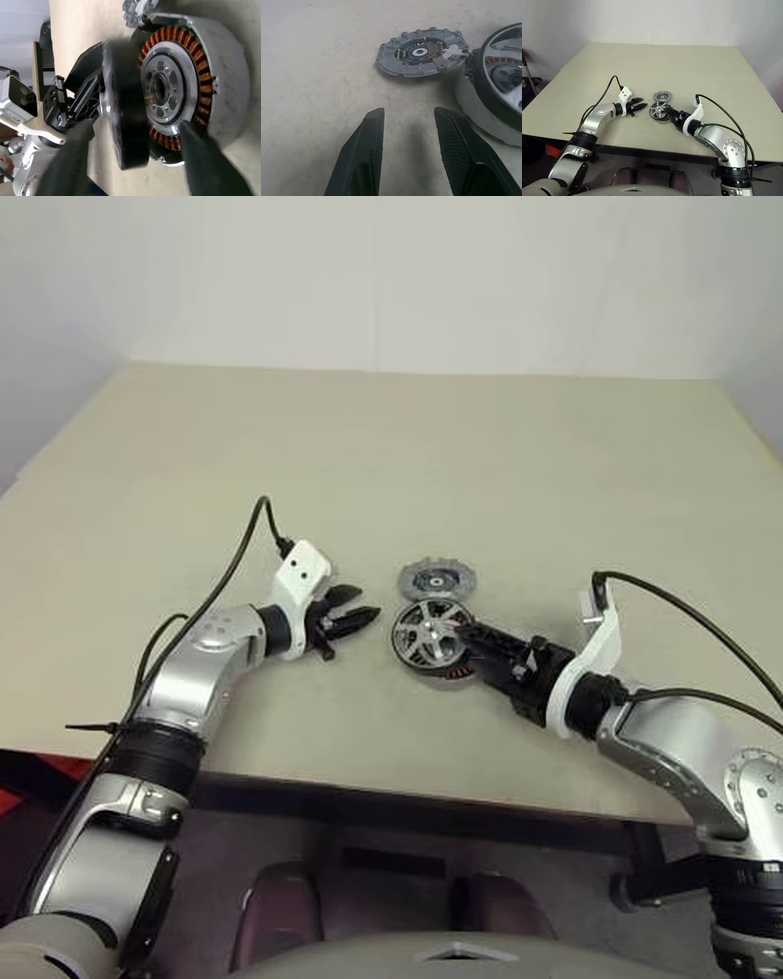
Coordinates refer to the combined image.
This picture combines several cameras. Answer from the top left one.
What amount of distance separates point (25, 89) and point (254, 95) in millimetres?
206

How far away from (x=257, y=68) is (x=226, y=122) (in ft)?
0.09

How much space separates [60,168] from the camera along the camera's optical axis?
0.07 metres

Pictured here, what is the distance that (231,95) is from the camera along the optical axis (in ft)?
0.33

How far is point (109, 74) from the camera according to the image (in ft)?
0.36

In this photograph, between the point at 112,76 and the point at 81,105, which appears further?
the point at 81,105

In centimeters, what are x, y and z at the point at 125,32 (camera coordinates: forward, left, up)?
(21.3, 0.5, 6.6)

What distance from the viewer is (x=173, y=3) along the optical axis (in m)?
0.15

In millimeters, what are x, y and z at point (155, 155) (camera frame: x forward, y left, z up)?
(117, -13, -31)

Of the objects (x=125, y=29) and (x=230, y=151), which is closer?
(x=230, y=151)

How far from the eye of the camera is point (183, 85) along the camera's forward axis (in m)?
0.11

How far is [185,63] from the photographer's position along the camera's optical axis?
0.11m

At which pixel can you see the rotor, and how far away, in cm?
[125, 112], 10.5 cm

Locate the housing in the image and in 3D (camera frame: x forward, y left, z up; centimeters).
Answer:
(194,84), at (10.5, -3.1, 0.6)

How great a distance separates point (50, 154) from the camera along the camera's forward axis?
0.26m

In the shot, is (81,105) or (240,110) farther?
(81,105)

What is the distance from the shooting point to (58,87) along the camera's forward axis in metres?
0.23

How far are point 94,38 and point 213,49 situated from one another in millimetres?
219

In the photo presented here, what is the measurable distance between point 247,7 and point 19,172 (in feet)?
0.95
